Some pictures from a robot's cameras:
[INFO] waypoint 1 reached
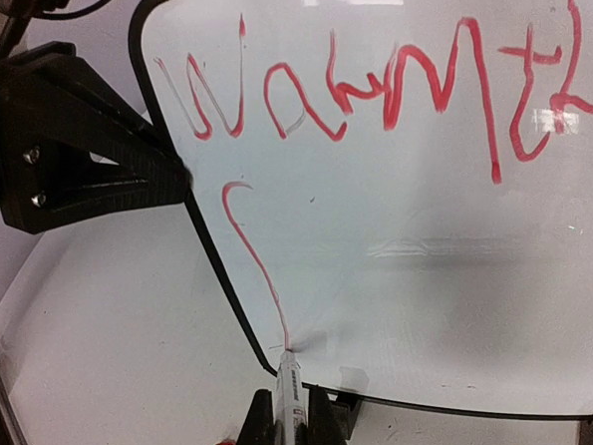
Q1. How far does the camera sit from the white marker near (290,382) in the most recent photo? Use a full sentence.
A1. In camera coordinates, the white marker near (290,382) in the most recent photo has a depth of 11.4 cm.

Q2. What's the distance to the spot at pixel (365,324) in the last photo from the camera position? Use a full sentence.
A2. The camera depth at the spot at pixel (365,324) in the last photo is 13.8 cm.

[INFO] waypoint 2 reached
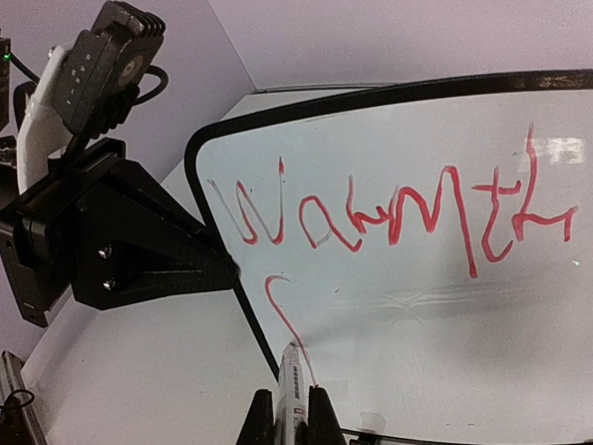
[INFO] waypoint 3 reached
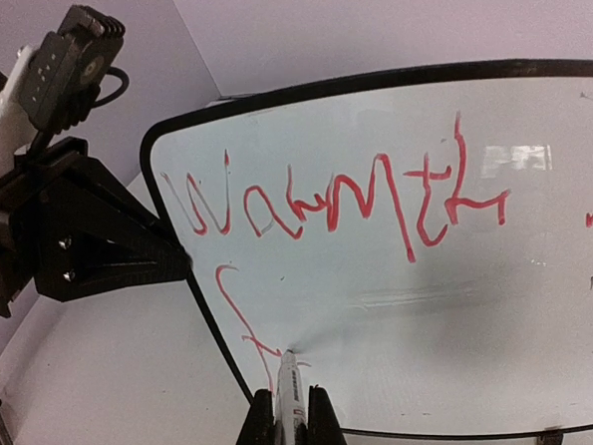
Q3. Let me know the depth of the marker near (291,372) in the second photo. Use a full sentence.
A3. The range from the camera to the marker near (291,372) in the second photo is 12.4 cm.

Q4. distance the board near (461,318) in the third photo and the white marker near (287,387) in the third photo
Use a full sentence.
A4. Between the board near (461,318) in the third photo and the white marker near (287,387) in the third photo, the distance is 7.9 cm.

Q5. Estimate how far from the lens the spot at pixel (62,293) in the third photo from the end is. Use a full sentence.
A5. The camera depth at the spot at pixel (62,293) in the third photo from the end is 34.9 cm.

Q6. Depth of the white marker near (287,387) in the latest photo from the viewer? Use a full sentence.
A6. Seen from the camera, the white marker near (287,387) in the latest photo lies at a depth of 10.9 cm.

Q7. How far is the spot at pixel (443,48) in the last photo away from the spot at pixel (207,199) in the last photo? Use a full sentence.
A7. The spot at pixel (207,199) in the last photo lies at a distance from the spot at pixel (443,48) in the last photo of about 45.8 cm.

